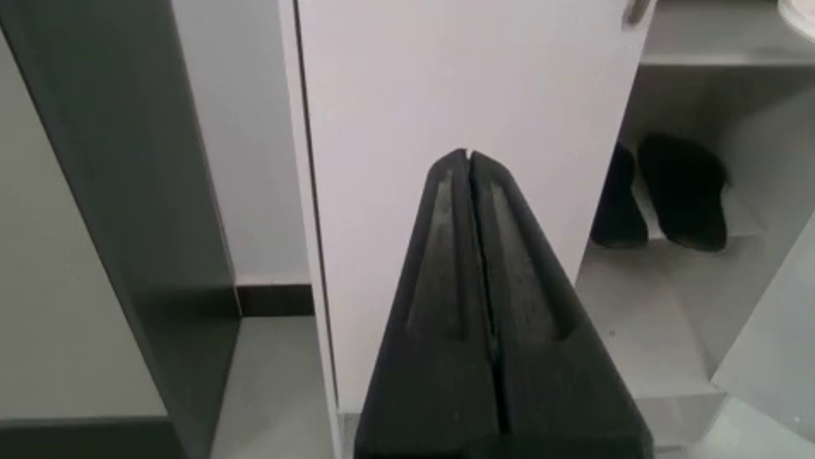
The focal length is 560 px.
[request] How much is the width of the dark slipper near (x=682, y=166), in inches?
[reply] It's about 3.4 inches across.
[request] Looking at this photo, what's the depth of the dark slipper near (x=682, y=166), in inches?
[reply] Looks like 28.0 inches.
